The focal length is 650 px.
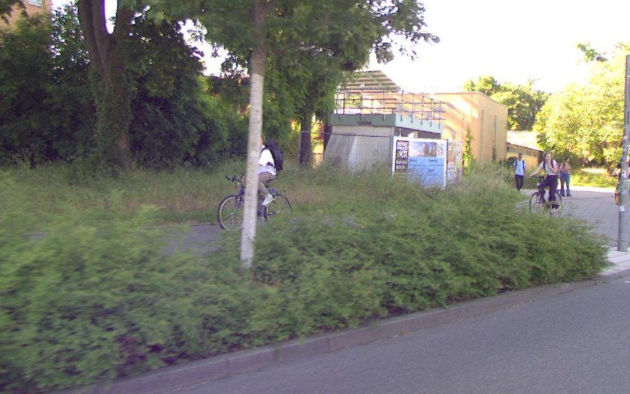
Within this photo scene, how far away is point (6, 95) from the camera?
2002 centimetres

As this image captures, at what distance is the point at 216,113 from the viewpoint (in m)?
25.5

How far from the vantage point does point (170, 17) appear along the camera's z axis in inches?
207

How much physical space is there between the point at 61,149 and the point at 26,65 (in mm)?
2750

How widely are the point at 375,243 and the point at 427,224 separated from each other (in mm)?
712

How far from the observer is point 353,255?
666cm

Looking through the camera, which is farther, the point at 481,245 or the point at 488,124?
the point at 488,124

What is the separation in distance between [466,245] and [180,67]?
867 cm

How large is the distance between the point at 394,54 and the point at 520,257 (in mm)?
2801

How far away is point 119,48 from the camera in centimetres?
1215

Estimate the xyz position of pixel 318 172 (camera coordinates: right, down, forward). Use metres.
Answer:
(0.14, -0.80, 21.92)

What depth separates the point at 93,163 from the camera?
55.3 feet

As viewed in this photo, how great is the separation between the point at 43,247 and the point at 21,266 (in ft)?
0.73

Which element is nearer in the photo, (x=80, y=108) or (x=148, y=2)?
(x=148, y=2)

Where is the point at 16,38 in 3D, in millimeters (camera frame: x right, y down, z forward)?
(-10822, -5528, 23526)

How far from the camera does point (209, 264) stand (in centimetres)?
615

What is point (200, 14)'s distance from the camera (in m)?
5.56

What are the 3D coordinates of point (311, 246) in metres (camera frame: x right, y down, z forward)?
(-0.04, 0.47, 6.54)

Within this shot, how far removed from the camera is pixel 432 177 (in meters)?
19.8

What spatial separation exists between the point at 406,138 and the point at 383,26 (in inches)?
605

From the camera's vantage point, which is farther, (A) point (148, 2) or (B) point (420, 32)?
(B) point (420, 32)

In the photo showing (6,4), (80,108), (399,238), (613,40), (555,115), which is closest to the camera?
(399,238)

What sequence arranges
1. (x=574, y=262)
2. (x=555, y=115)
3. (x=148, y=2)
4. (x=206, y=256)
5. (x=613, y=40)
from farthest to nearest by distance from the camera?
1. (x=613, y=40)
2. (x=555, y=115)
3. (x=574, y=262)
4. (x=206, y=256)
5. (x=148, y=2)
